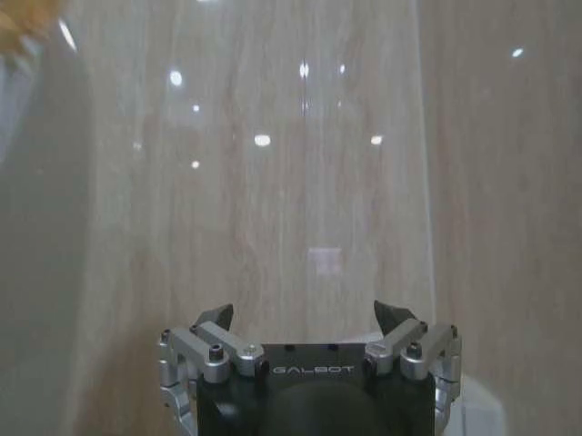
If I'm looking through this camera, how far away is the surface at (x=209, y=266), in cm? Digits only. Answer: 41.5
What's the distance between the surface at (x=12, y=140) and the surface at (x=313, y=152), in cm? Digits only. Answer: 50.5
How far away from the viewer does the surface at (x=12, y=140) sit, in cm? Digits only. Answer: 48.1
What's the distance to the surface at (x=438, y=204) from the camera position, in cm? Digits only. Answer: 36.5
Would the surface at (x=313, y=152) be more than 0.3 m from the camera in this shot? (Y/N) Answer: Y
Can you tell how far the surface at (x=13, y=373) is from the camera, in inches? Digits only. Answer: 15.9
